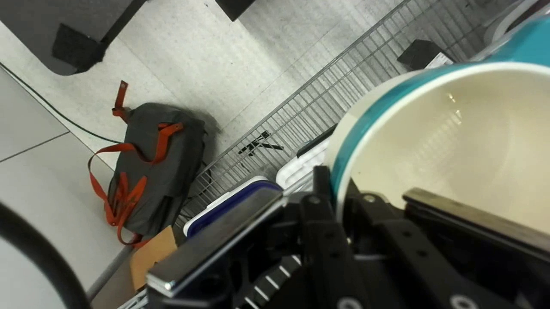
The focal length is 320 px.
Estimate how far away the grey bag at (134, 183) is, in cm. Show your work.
Real size ~ 38.2 cm
Endpoints: (115, 226), (170, 105)
Size in the image = sqrt((170 - 115)**2 + (226 - 105)**2) = 133 px
Distance from the camera = focal length * real size / size in the image = 320 * 38.2 / 133 = 91.9 cm
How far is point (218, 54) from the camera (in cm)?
96.5
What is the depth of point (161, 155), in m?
0.889
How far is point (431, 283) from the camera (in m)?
0.077
